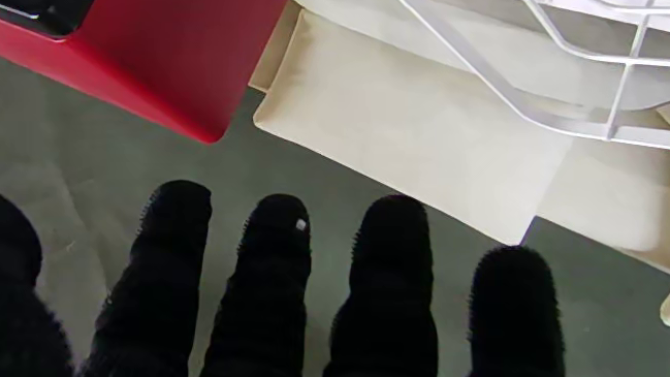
> What depth does the camera see point (x=523, y=34) at? In mm, please.
582 mm
> How far away does point (x=330, y=209) sit from the point where this was shot? In mm, please.
631 mm
> Estimate, in the real 3D scene, the distance from point (x=14, y=127) to point (x=217, y=14). In mm, please.
507 mm
> When you look at this photo, can you tell me which of the two, point (x=664, y=306) or point (x=14, y=127), is positioned farther away from the camera that took it?
Point (x=14, y=127)
> What distance separates point (x=178, y=126) from the camera? In mm, please.
353 mm
> Based on this photo, what's the distance between point (x=664, y=306) and point (x=330, y=209)? In mm, please.
303 mm
> Please compare point (x=581, y=269) and point (x=217, y=14) and say which is nearer to the camera.
Point (x=217, y=14)
